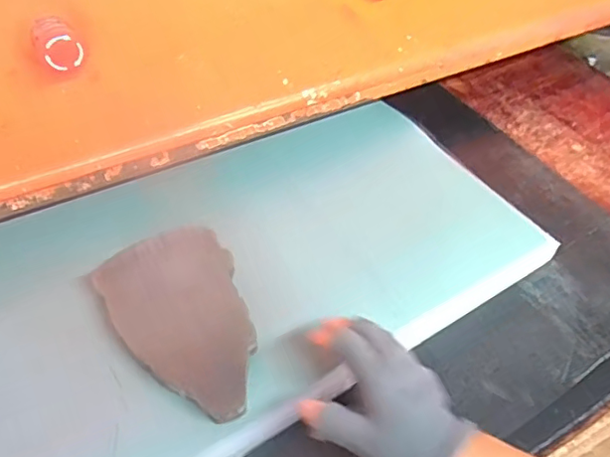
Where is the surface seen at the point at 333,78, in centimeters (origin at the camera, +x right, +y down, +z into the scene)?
(3.2, -17.0, 63.5)

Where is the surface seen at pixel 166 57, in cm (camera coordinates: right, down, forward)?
(-13.2, -16.3, 53.1)

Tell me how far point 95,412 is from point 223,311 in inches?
5.14

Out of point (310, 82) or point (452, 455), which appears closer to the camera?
point (452, 455)

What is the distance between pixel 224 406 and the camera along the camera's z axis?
0.44m

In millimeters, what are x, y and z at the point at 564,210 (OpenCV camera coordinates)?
(303, -21, 652)

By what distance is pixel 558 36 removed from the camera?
81.0cm

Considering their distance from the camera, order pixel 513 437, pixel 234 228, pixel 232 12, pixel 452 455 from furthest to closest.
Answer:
1. pixel 234 228
2. pixel 232 12
3. pixel 513 437
4. pixel 452 455

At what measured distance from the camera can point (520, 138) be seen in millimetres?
772

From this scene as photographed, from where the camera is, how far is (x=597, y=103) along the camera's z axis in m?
0.82

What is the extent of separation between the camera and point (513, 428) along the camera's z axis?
0.48 metres

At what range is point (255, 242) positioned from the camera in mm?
612

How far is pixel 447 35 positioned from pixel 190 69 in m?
0.33

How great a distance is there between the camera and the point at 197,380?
17.66 inches

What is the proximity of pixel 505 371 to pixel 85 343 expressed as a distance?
15.05 inches

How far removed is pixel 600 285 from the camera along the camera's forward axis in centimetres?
59.2

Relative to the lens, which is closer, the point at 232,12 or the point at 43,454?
the point at 43,454

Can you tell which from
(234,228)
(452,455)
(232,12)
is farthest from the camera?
(234,228)

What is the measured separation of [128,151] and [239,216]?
0.14m

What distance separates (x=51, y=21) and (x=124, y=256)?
0.21 m

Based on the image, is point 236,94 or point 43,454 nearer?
point 43,454

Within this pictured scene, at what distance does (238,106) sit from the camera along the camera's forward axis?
59.7cm

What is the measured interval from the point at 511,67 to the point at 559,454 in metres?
0.63
